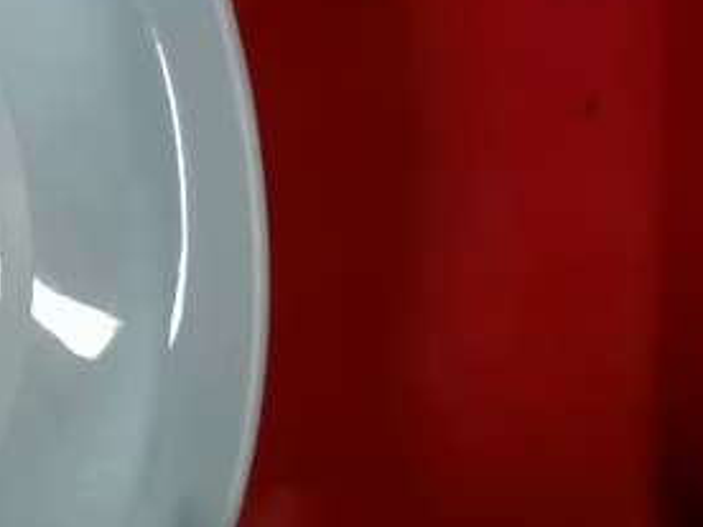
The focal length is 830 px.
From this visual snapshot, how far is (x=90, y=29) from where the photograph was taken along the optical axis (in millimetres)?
93

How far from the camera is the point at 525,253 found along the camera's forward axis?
95 mm

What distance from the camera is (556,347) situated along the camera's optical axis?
0.316 feet

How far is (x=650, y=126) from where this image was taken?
0.092 meters

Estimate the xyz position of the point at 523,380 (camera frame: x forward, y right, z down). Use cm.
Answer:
(9.8, 1.9, 1.3)

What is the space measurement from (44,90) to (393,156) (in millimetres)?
42

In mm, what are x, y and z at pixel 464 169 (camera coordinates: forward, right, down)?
(95, 12, -10)

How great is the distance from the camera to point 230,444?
9.7 cm

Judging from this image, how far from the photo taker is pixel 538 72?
3.63 inches

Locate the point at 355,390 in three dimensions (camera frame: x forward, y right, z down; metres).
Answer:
(0.101, 0.000, 0.015)

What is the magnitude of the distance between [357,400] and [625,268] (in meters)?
0.033

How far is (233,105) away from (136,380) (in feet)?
0.117

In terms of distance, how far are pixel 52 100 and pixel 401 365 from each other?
52 mm

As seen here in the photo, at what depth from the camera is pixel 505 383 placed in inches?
3.86

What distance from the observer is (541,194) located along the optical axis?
94 mm

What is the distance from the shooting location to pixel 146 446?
0.100 m

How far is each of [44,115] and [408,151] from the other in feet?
0.142
